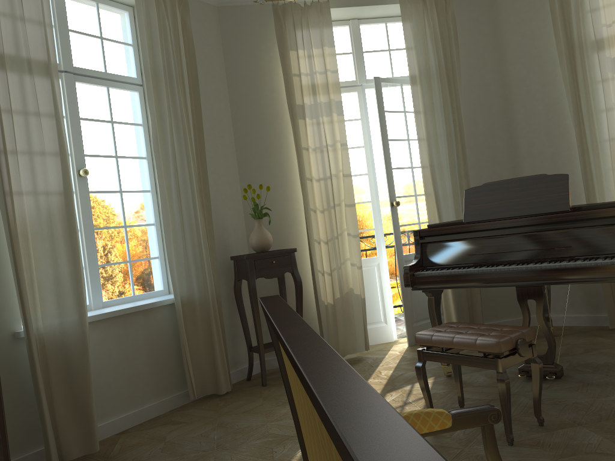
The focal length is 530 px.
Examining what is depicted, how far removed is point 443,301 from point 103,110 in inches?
138

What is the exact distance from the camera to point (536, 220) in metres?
3.54

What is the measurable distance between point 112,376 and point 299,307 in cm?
166

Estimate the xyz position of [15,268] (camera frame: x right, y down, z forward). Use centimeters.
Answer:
(-172, 22, 314)

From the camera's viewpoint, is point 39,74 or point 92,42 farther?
point 92,42

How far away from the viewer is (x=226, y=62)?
5.08 m

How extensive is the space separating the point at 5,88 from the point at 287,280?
283 centimetres

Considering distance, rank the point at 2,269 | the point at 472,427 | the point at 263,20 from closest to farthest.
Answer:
the point at 472,427 < the point at 2,269 < the point at 263,20

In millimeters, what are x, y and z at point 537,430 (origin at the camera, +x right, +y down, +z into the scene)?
(1261, 1100, 2924)

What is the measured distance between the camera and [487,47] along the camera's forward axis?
546 centimetres

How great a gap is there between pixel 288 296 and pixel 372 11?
3.01 meters

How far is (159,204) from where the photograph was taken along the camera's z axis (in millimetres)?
4650

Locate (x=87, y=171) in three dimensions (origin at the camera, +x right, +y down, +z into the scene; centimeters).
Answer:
(-167, -44, 405)

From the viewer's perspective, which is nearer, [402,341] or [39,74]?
[39,74]

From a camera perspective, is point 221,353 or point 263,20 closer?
point 221,353

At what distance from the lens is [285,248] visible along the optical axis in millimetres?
5118

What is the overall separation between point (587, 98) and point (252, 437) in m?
4.13

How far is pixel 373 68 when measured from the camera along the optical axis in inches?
221

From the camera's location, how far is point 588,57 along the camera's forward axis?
4.87 m

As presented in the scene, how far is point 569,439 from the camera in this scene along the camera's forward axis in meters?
2.77

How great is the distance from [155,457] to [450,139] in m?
3.79

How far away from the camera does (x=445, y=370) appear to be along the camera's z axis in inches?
161

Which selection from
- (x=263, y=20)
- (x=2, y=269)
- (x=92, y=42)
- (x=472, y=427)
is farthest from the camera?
(x=263, y=20)
